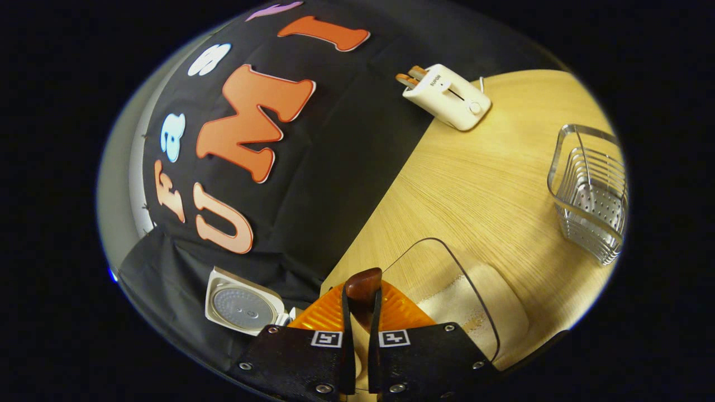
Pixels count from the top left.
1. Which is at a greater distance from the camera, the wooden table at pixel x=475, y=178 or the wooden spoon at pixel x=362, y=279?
The wooden table
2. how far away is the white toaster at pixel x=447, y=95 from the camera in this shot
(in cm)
25.4 centimetres
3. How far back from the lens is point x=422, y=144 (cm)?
50.3 centimetres
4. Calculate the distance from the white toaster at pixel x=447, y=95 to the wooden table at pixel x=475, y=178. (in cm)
19.5 centimetres
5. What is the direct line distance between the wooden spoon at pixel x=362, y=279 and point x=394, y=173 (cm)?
50.1 centimetres
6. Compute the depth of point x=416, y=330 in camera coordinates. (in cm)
6.4 centimetres
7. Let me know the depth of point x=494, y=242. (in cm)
16.7 centimetres
